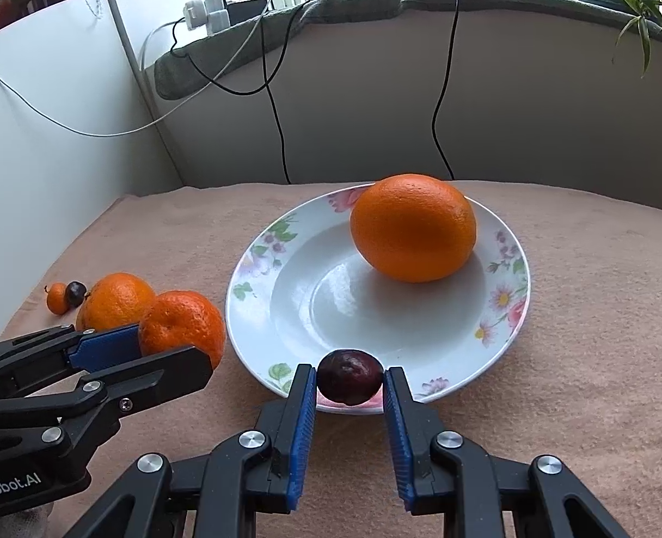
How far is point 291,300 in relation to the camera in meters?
0.212

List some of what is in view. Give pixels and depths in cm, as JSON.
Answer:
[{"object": "dark plum-like fruit", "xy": [349, 377], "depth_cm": 11.3}, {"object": "peach fleece cloth", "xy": [615, 383], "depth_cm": 12.5}]

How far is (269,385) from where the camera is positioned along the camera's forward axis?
14.6 cm

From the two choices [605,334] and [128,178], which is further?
[128,178]

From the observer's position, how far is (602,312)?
0.158 m

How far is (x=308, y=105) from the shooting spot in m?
0.415

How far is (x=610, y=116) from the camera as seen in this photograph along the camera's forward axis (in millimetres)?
272

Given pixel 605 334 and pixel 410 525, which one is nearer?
pixel 410 525

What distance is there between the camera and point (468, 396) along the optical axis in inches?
5.87

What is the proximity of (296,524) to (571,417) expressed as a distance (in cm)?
14.3

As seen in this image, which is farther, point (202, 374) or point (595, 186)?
point (595, 186)

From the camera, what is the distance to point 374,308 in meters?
0.201

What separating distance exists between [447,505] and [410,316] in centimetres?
13.5

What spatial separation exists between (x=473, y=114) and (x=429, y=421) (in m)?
0.381

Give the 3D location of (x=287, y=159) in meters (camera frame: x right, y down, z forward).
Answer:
(-0.066, -0.165, 0.484)

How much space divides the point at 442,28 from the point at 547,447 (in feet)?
1.316

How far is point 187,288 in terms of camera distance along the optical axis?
10.29 inches

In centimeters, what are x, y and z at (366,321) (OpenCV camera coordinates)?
(2.1, 3.1, 19.6)
